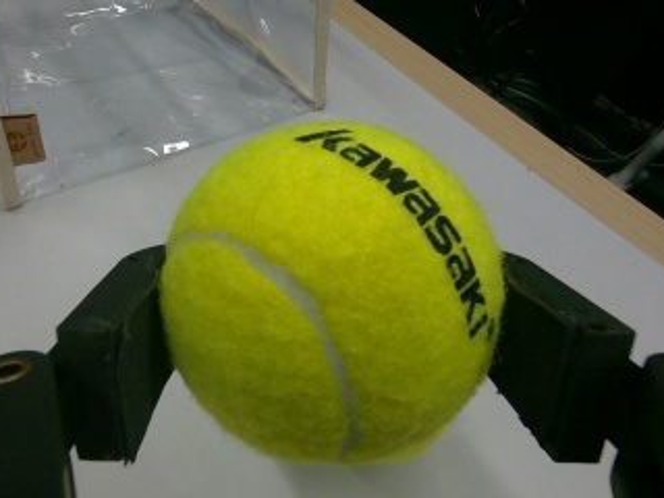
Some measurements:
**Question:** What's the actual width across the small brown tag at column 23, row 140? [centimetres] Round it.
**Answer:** 2 centimetres

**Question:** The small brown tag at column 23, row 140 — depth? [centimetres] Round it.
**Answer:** 25 centimetres

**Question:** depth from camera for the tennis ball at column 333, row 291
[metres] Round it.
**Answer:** 0.07 metres

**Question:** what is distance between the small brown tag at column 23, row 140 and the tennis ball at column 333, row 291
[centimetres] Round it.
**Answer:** 24 centimetres

